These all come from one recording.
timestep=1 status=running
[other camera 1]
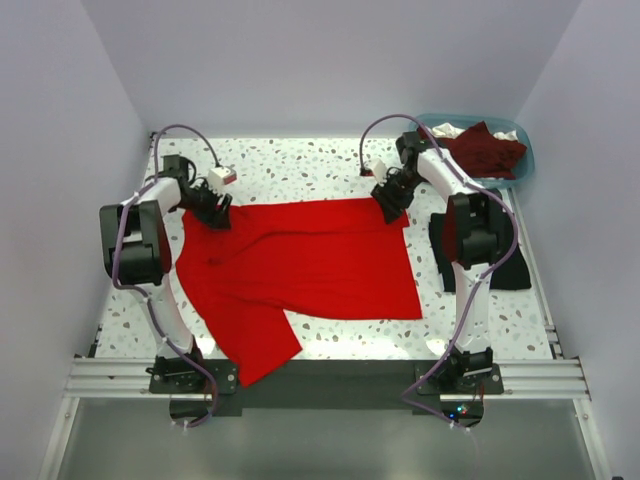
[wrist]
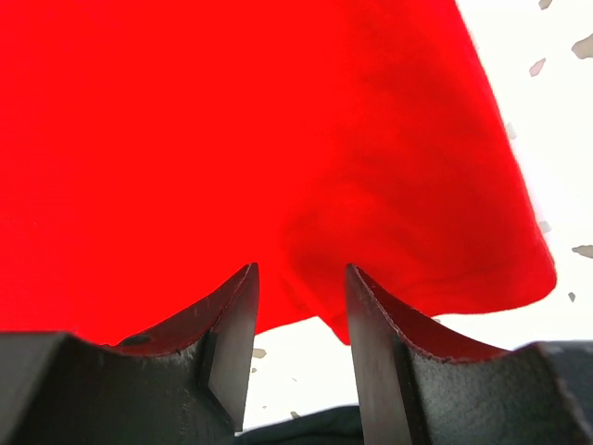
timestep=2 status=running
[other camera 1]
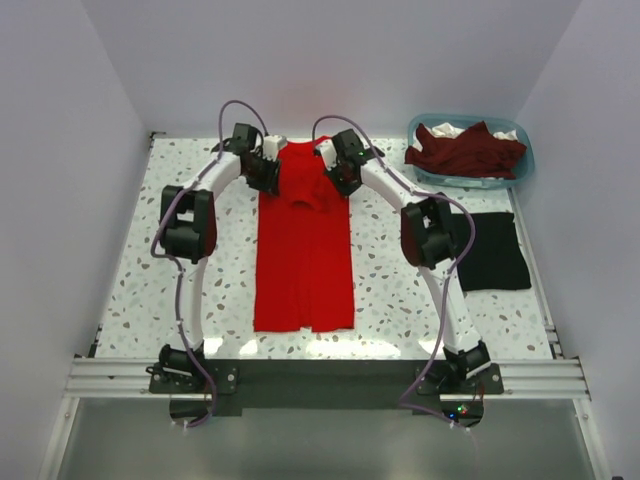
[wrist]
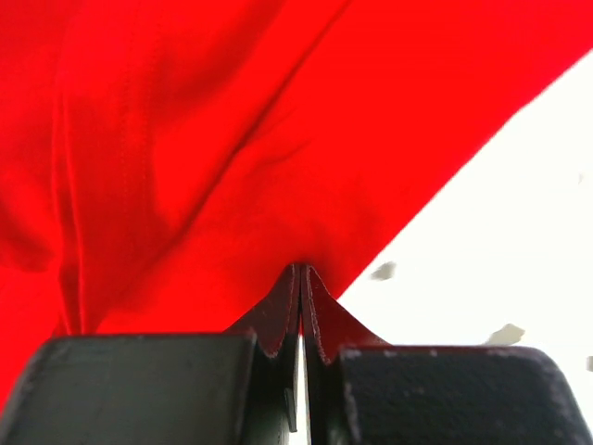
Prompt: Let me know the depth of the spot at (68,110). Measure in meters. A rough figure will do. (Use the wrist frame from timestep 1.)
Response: ~0.16m

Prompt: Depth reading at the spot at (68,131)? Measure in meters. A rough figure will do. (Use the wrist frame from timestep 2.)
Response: ~0.12m

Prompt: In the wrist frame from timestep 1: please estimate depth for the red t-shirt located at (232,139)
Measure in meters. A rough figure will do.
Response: ~0.15m

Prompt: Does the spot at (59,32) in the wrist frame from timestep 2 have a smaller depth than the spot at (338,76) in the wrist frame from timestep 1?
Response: yep

